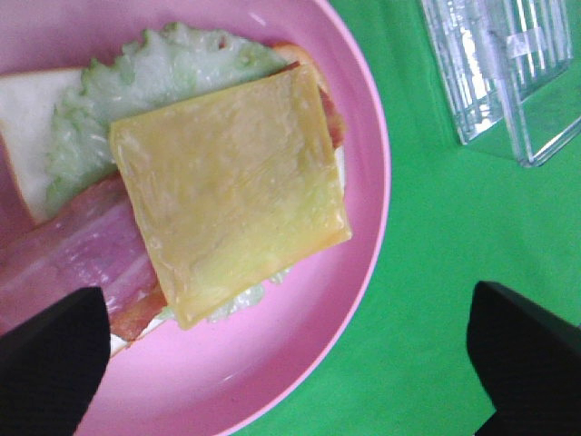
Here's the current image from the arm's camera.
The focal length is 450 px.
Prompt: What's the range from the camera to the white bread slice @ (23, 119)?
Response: 0.167m

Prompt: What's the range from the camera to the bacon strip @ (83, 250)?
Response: 0.174m

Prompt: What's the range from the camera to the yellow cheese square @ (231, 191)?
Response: 0.193m

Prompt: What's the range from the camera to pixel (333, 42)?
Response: 0.201m

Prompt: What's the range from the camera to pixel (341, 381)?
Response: 0.293m

